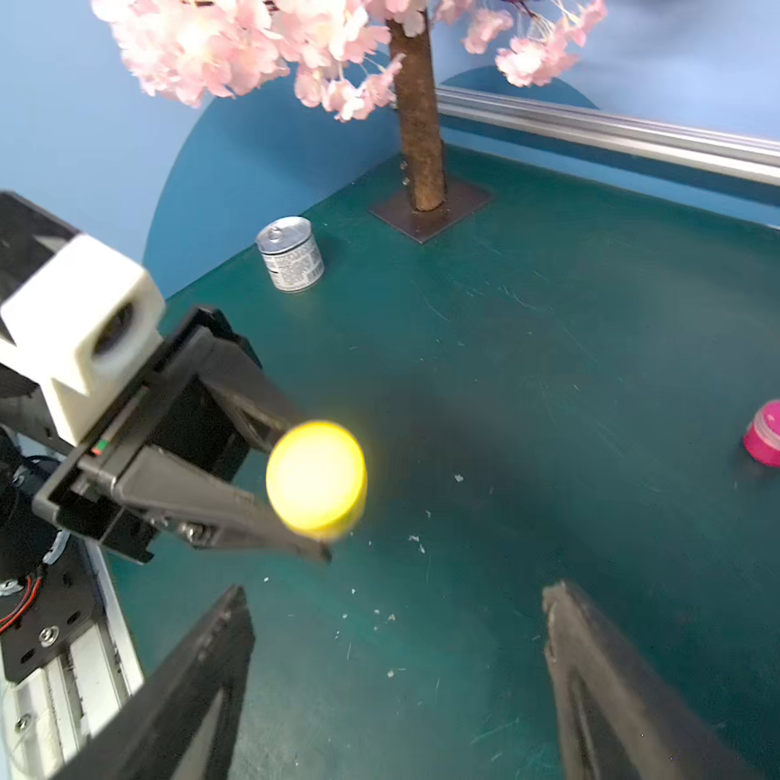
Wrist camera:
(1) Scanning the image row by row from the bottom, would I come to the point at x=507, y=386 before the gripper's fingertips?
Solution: No.
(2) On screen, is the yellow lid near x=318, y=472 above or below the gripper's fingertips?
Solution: Above.
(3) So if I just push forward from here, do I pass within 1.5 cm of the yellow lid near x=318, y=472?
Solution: No.
